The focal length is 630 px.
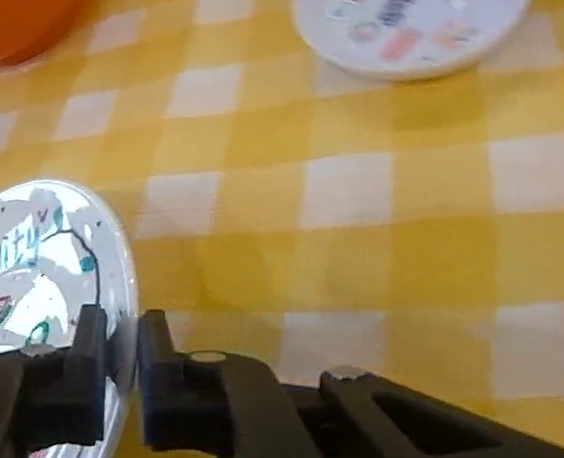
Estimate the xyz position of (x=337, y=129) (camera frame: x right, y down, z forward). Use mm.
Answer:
(20, -34, 225)

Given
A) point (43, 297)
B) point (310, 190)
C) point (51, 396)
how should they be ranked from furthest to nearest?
1. point (310, 190)
2. point (43, 297)
3. point (51, 396)

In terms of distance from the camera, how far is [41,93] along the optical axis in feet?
0.99

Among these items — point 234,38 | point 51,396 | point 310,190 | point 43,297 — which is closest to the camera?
point 51,396

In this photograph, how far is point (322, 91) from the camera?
236 mm

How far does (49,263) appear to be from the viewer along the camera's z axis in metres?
0.17

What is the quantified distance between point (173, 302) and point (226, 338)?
25mm

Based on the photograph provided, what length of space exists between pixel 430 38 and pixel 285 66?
0.06m

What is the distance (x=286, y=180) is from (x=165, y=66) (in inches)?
3.73

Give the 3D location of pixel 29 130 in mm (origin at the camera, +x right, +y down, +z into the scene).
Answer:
(-120, -47, 289)

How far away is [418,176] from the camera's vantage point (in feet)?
0.67

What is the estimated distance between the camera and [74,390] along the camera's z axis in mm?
88

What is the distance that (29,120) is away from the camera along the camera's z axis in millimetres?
293

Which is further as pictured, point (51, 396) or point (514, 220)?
point (514, 220)

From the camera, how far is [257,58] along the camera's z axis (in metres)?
0.26

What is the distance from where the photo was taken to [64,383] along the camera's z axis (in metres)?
0.09

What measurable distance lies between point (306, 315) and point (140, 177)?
94 millimetres

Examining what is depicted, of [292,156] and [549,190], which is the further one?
[292,156]

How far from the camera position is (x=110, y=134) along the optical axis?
0.27m

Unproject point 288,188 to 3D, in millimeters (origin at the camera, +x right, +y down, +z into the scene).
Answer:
(2, -14, 218)

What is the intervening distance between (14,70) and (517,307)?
28.2cm

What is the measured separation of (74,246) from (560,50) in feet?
0.57

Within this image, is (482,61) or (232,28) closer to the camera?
(482,61)
